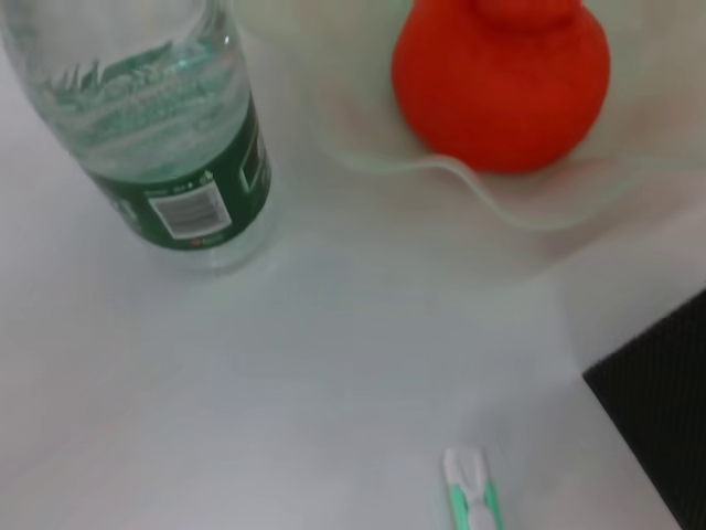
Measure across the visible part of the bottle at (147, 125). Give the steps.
True size: about 5.6 cm
Edges: (63, 146), (252, 100)
Size in pixels = sqrt((252 - 63)^2 + (146 - 100)^2) = 195 px
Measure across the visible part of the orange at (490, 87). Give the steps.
True size: about 8.5 cm
Edges: (393, 87), (608, 87)
Size in pixels = 608 - 393 = 215 px
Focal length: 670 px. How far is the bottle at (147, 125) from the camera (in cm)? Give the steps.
Distance = focal length * true size / size in pixels = 670 * 5.6 / 195 = 19.2 cm
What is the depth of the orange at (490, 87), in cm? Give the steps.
Distance = focal length * true size / size in pixels = 670 * 8.5 / 215 = 26.5 cm
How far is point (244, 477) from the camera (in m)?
0.243
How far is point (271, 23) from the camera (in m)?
0.314
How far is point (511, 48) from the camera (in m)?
0.245
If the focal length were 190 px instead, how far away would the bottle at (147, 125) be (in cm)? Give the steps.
Distance = focal length * true size / size in pixels = 190 * 5.6 / 195 = 5.5 cm
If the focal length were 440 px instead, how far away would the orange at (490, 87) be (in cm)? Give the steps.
Distance = focal length * true size / size in pixels = 440 * 8.5 / 215 = 17.4 cm
